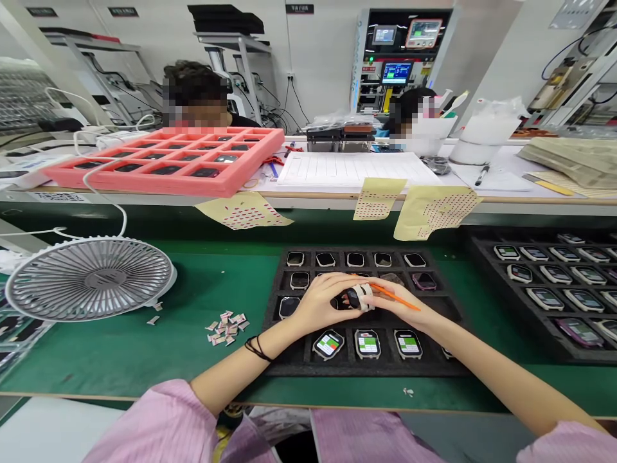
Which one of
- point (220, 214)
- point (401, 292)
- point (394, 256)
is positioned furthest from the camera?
point (394, 256)

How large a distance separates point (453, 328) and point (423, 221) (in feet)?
0.786

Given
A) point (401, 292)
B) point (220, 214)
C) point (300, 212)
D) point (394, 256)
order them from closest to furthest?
point (401, 292) → point (220, 214) → point (394, 256) → point (300, 212)

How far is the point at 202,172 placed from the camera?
0.353 meters

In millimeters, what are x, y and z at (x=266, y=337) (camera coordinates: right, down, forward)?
(-61, 205, 303)

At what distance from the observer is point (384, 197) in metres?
0.343

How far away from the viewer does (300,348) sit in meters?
0.321

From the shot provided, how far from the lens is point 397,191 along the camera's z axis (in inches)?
12.66

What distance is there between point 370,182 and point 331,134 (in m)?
0.265

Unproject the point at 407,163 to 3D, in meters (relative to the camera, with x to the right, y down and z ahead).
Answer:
(0.214, -0.194, 0.428)

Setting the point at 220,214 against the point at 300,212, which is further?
the point at 300,212

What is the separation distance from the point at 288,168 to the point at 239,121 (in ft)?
3.104

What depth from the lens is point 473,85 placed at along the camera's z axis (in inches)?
80.86

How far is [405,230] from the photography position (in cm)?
41.6

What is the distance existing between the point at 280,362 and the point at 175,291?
0.307 meters

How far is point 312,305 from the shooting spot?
0.301 m

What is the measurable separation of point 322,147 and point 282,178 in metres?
0.281

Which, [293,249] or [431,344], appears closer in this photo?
[431,344]

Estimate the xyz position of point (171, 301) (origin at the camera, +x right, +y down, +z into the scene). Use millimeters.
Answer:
(-282, 192, 445)

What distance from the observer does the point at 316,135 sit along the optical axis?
48.7cm

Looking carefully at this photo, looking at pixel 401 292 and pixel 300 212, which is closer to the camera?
pixel 401 292

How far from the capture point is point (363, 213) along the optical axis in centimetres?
38.3

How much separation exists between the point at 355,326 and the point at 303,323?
109mm
